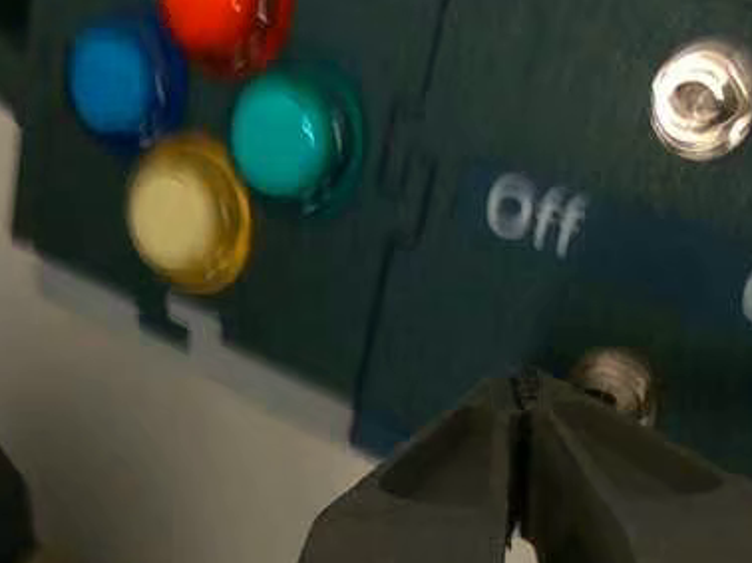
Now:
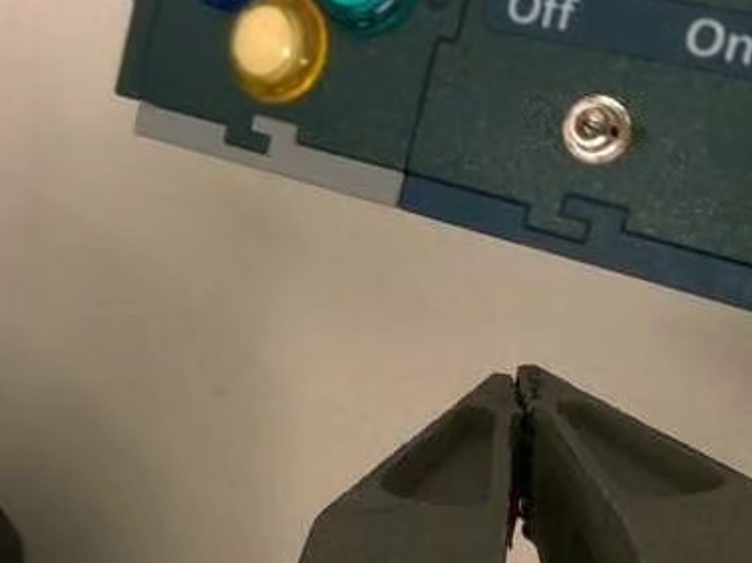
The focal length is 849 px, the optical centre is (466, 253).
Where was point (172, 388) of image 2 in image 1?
hidden
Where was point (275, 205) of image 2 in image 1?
hidden
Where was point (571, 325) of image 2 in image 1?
hidden
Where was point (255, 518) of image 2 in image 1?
[312, 439]
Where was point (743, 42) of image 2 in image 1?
moved
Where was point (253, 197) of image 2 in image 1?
hidden
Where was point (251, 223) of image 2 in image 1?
hidden
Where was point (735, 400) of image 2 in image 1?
out of view
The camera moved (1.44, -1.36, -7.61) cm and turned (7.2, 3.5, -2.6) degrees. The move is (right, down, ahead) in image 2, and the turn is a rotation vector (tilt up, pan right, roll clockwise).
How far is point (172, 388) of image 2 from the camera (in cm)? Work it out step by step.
Same point in image 1: hidden, so can't triangulate
Estimated depth ≈ 37.3 cm
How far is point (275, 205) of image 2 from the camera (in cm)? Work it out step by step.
Same point in image 1: hidden, so can't triangulate
Estimated depth ≈ 35.4 cm
